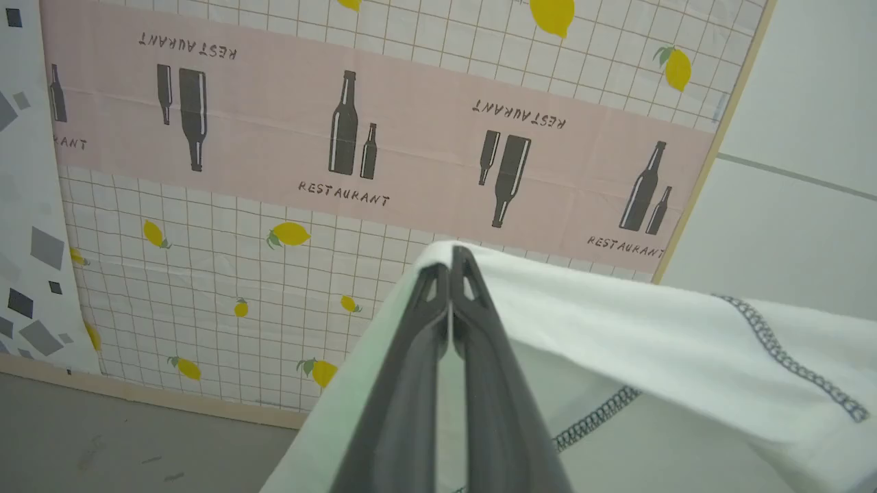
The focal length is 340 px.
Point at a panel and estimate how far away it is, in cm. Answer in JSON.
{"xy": [342, 137], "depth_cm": 62.9}
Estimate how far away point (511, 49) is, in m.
0.58
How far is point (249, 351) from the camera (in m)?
0.79
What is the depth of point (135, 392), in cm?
84.0
